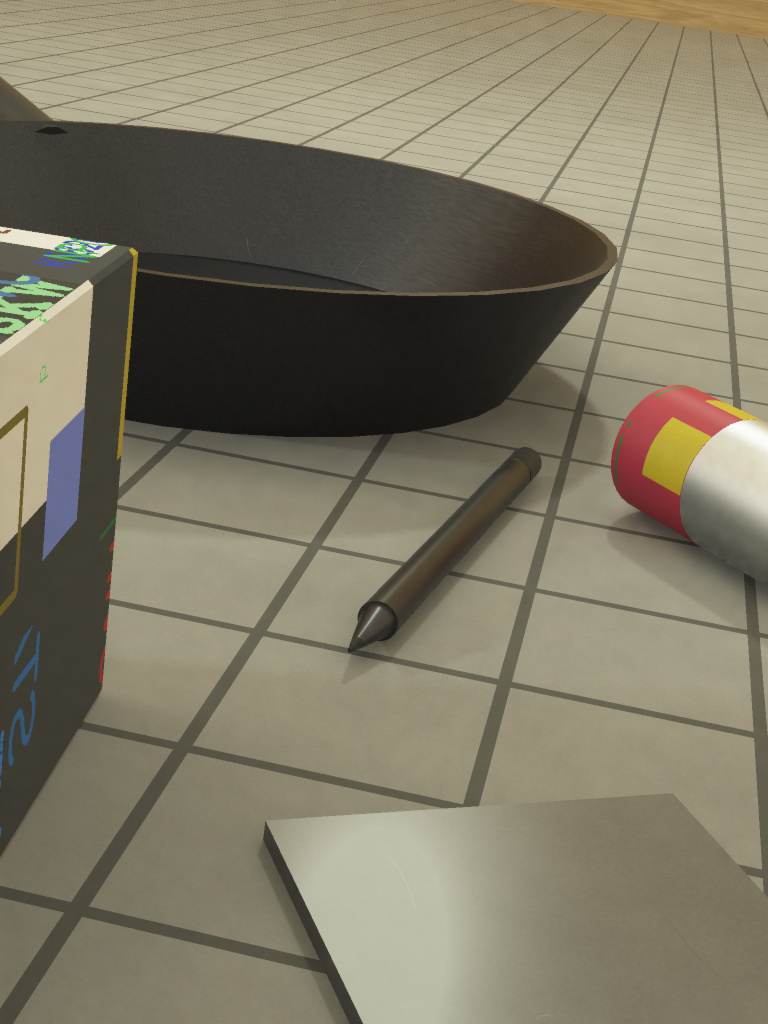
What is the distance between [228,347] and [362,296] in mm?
35

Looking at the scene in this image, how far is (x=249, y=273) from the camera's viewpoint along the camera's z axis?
1.881ft

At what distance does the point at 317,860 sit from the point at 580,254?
316 millimetres

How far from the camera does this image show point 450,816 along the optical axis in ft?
0.813

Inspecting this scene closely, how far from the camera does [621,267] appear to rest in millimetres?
700

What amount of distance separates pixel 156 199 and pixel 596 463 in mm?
230

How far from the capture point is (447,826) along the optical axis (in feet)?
0.804

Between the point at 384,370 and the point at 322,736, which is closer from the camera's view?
the point at 322,736

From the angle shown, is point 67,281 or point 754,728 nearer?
point 67,281

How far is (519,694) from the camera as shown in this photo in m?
0.298

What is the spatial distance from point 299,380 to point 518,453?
58mm

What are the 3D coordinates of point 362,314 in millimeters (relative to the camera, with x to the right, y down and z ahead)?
(-5, -48, 392)

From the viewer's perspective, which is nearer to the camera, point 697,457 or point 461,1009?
point 461,1009

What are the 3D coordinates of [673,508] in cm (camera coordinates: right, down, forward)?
(6.8, -0.1, 37.5)

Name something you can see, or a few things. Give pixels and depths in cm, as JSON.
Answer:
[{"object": "pen", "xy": [443, 551], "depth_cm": 33.9}]

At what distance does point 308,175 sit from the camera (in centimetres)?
59.5

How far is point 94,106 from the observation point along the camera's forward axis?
0.942 metres

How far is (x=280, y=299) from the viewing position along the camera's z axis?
0.383 metres
